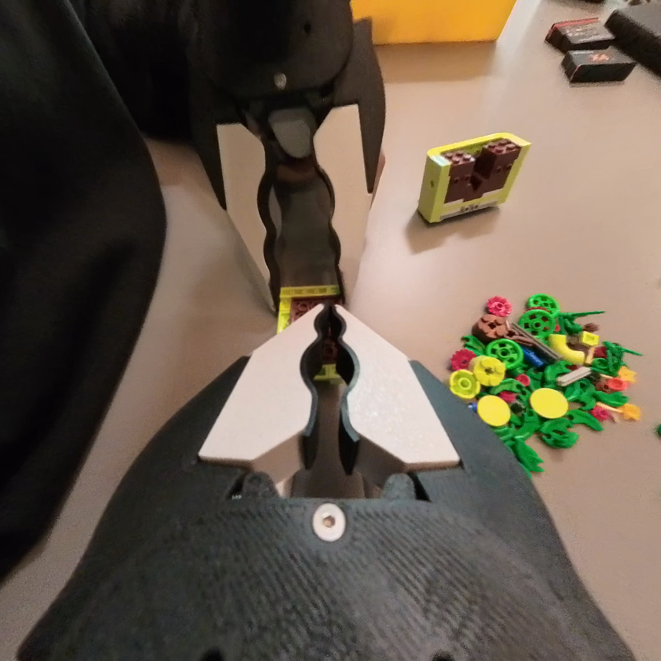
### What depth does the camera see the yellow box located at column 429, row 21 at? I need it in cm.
31.1 centimetres

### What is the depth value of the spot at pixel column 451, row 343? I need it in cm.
17.4 centimetres

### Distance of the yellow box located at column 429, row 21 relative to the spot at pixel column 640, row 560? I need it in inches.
19.3 inches

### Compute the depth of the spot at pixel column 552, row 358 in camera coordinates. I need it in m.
0.157 metres

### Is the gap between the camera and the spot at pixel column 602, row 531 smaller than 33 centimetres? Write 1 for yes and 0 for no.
1

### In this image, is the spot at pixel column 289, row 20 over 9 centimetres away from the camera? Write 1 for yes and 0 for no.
1

